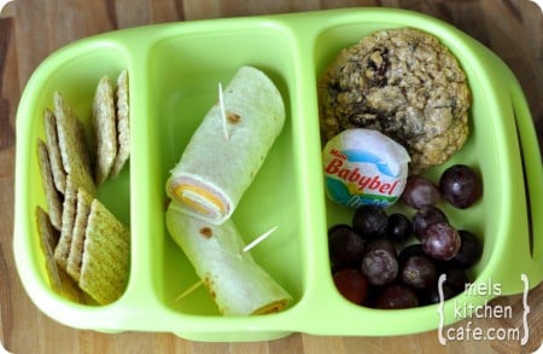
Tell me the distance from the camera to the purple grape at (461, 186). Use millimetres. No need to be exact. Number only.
520

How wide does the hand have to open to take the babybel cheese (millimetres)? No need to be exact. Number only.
42

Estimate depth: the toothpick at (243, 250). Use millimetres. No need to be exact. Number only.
517

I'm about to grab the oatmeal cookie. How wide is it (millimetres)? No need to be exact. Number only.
74

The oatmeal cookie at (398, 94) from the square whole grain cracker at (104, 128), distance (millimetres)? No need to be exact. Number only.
145

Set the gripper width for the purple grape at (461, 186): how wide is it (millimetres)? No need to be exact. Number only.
20

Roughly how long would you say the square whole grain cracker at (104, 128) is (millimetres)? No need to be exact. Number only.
51

